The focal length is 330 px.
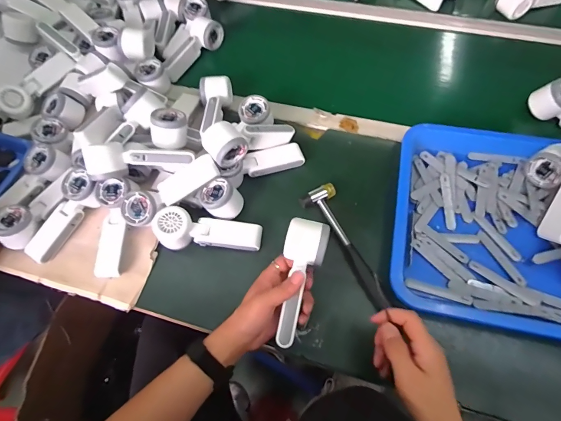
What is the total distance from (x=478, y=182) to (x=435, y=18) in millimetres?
474

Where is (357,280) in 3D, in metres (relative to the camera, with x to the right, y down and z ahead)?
(0.118, 0.107, 0.512)

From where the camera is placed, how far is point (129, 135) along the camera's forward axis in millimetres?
588

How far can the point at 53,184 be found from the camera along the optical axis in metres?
0.622

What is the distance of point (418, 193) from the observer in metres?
0.554

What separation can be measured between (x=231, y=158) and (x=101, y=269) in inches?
10.92

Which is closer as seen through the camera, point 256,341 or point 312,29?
point 256,341

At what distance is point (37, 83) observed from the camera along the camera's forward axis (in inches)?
27.49

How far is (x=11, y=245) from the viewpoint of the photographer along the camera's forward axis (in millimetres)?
572

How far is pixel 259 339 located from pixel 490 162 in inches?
19.40

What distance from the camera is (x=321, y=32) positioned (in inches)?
32.67

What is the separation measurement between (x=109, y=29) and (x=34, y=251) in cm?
49.1

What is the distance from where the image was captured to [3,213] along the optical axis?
0.566m

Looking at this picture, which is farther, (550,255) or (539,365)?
(550,255)

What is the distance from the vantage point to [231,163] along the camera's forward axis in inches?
21.98

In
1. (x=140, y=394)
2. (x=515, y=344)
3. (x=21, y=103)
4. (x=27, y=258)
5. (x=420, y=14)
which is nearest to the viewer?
(x=140, y=394)

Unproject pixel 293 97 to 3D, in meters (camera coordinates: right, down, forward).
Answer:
(0.035, -0.299, 0.882)

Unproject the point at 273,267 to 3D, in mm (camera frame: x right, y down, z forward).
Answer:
(-10, 81, 476)

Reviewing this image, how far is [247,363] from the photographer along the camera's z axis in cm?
123.3

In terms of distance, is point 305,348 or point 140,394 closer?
point 140,394

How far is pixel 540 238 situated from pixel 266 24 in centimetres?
72.4

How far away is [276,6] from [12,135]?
66.3 centimetres

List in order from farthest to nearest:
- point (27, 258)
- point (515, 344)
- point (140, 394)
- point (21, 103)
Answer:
point (21, 103), point (27, 258), point (515, 344), point (140, 394)
